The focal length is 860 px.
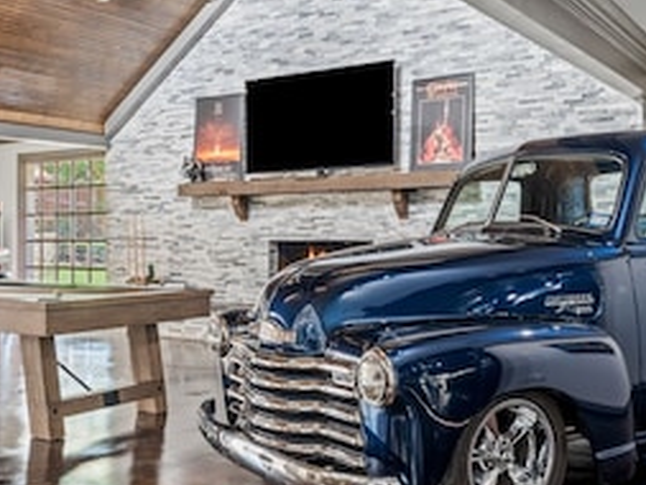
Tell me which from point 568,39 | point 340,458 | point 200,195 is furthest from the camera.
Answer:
point 200,195

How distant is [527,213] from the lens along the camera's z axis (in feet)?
13.1

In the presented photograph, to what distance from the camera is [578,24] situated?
17.1ft

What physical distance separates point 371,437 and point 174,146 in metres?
7.33

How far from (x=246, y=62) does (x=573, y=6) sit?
4893mm

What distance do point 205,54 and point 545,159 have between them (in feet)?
20.6

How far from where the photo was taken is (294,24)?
8962mm

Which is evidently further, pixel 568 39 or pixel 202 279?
pixel 202 279

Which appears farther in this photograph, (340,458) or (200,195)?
(200,195)

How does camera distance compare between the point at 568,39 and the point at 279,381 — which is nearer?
the point at 279,381

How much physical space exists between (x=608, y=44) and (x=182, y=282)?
211 inches

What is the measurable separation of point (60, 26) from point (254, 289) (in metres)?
3.36

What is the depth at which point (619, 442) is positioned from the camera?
336 cm

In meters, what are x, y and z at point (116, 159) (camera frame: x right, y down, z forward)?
(-2.56, -1.02, 10.37)

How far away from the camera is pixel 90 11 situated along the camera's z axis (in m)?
8.57

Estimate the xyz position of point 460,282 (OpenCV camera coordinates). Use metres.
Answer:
(0.52, 0.15, 3.31)

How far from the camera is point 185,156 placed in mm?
9693

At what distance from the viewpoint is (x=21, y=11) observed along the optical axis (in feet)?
26.6

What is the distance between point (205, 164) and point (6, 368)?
3458 millimetres

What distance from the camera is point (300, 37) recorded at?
893 centimetres

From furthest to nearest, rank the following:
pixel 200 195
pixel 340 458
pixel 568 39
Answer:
pixel 200 195 > pixel 568 39 > pixel 340 458

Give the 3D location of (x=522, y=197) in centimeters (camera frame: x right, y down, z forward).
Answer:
(91, -20, 405)

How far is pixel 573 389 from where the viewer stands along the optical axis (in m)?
3.19
